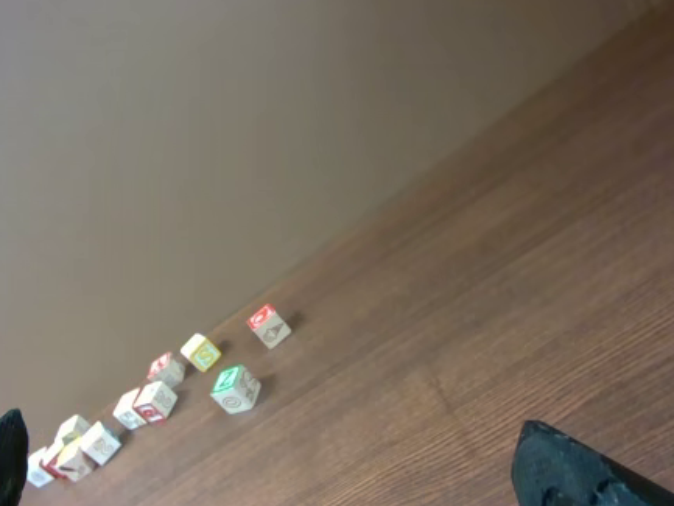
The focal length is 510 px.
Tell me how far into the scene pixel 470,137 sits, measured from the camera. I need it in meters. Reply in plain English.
Somewhere near 0.630 meters.
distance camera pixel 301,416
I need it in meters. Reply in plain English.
Somewhere near 0.401 meters.
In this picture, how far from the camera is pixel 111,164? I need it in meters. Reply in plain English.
Approximately 0.542 meters.
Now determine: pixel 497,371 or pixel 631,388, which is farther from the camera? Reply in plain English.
That's pixel 497,371.
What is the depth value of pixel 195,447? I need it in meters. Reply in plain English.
Close to 0.448 meters.
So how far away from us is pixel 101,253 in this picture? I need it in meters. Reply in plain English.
Roughly 0.574 meters.
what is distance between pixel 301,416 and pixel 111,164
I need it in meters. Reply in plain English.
They're about 0.352 meters apart.
